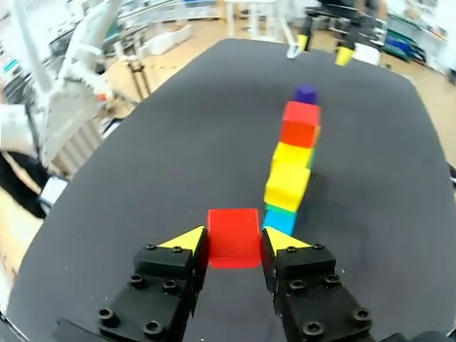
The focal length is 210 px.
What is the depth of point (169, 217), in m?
0.24
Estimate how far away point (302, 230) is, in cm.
22.3
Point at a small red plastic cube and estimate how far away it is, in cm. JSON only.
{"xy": [234, 229], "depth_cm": 11.1}
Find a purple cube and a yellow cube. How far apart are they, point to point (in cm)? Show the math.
Purple cube: pixel (306, 94), depth ≈ 35.5 cm
Yellow cube: pixel (286, 185), depth ≈ 16.3 cm
Offset in the image plane ≈ 15.9 cm
Depth offset = 35.5 - 16.3 = 19.2 cm
Distance = √(offset in the image plane² + depth offset²) = √(15.9² + 19.2²) = 24.9 cm
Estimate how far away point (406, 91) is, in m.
0.43
